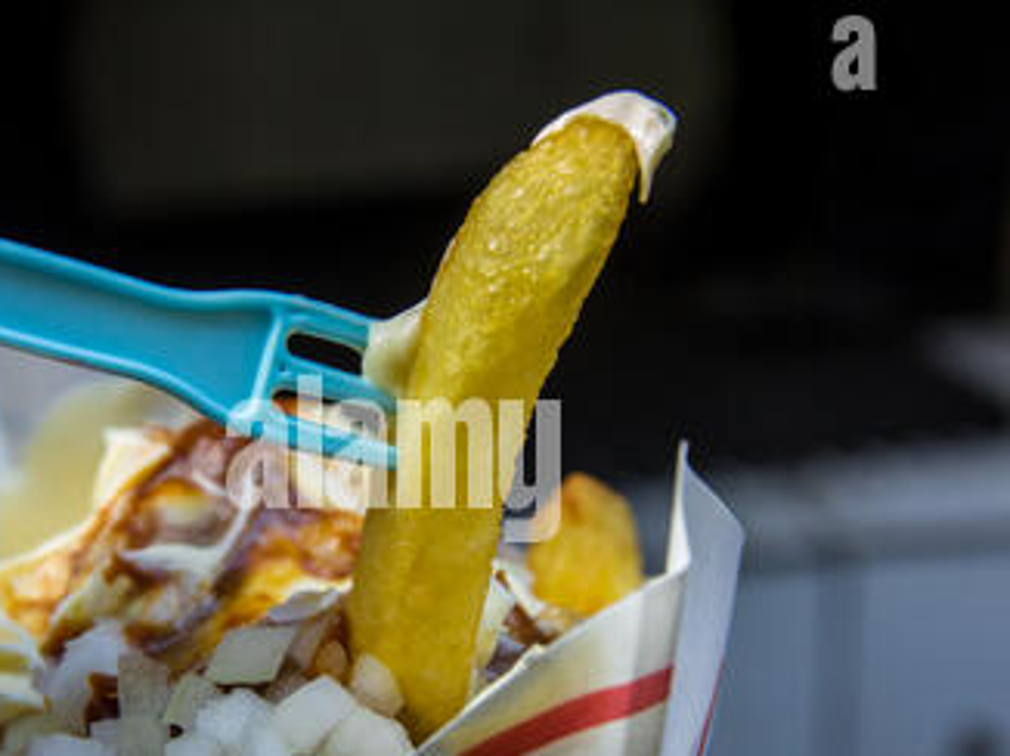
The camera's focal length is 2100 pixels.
Measured from the camera, the blue plastic fork is 241 mm away.
Measured from the camera, the spot at pixel (639, 723) is 241 mm away.
Measured from the camera, the spot at pixel (425, 649) is 255 mm away.
Measured from the camera, the french fry located at (484, 357) is 242 mm away.
Measured from the camera, the spot at pixel (82, 429) is 323 mm away.
Measured from the camera, the spot at pixel (35, 676) is 275 mm away.
